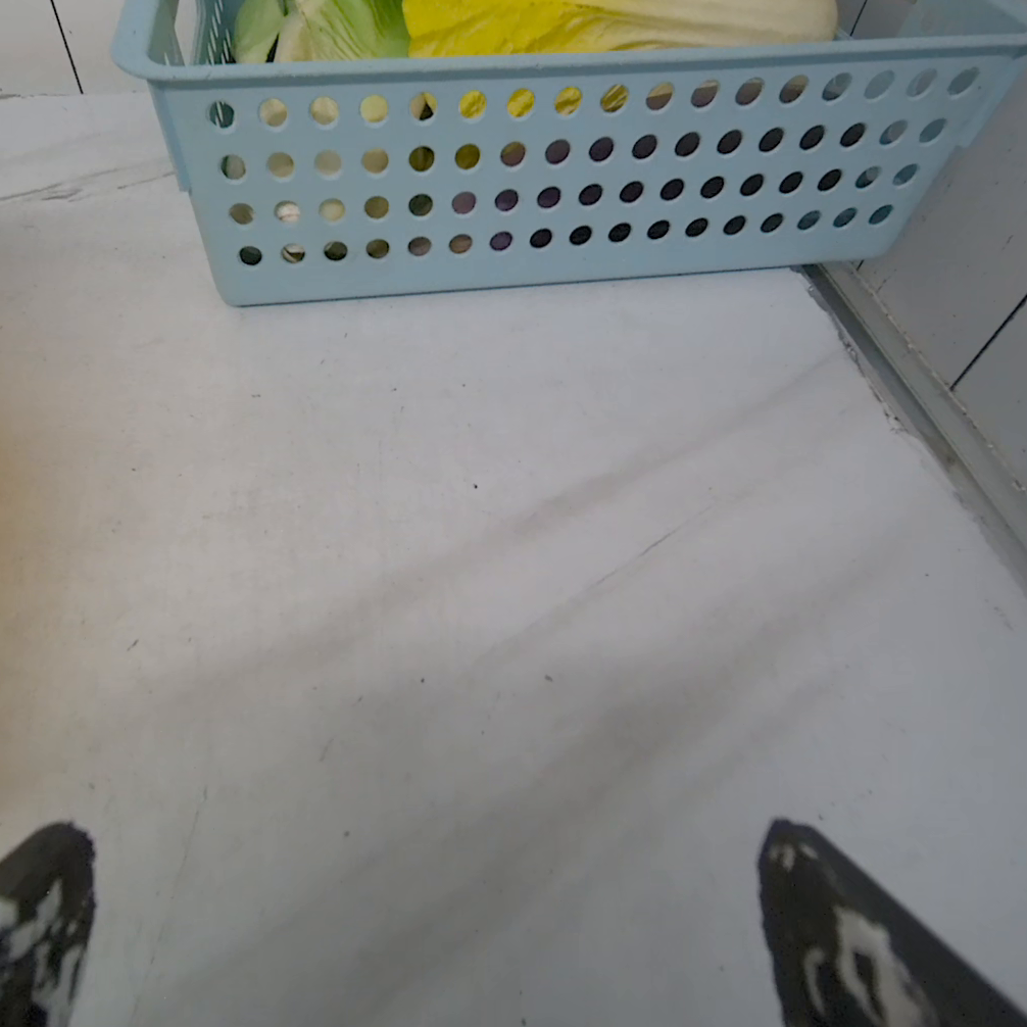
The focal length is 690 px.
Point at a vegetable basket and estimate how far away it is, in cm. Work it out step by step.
Position in the image: (417, 174)
Opposite edges: (149, 84), (1018, 72)
Apparent span = √((1018 − 149)² + (84 − 72)²) = 869 px
Actual span ≈ 27.5 cm
Depth = focal length × actual span ÷ apparent span = 690 × 27.5 ÷ 869 = 21.8 cm
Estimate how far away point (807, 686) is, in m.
0.175
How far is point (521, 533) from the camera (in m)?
0.202
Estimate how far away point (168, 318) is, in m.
0.255
